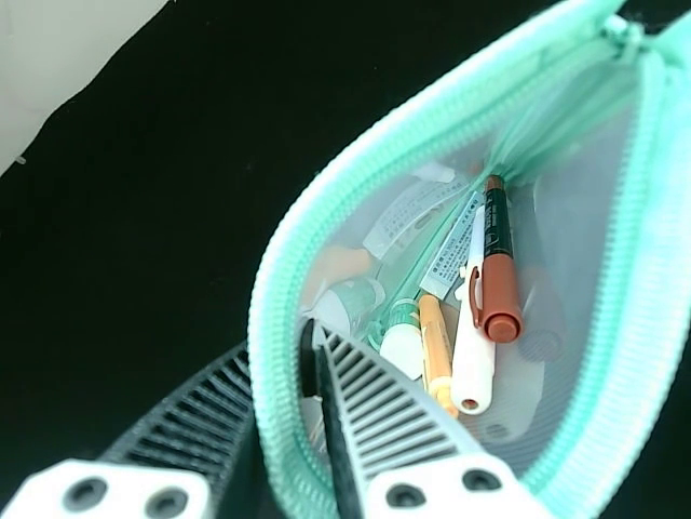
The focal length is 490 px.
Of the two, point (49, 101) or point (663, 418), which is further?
point (49, 101)

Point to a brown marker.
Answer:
(500,271)

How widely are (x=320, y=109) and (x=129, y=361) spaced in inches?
7.58

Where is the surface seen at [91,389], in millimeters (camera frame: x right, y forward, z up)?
(-163, 313, -83)

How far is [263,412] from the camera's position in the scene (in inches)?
4.07

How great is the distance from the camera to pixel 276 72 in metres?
0.272

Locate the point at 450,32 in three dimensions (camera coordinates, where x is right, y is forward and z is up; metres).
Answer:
(0.053, 0.246, 0.114)

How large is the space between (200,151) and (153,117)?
0.038 metres

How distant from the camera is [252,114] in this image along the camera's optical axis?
0.277 m

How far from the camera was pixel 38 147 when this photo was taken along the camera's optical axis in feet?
1.048

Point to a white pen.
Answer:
[473, 334]

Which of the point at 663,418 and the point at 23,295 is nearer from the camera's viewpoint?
the point at 663,418

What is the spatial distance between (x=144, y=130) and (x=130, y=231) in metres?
0.062

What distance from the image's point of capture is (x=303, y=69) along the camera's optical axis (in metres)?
0.268

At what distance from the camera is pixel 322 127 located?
266 millimetres

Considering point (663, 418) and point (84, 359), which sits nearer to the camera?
point (663, 418)

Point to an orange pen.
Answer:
(435, 351)

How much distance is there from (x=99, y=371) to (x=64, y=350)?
0.030 meters

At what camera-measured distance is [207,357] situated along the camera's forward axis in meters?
0.290

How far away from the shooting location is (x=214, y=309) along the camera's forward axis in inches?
11.35
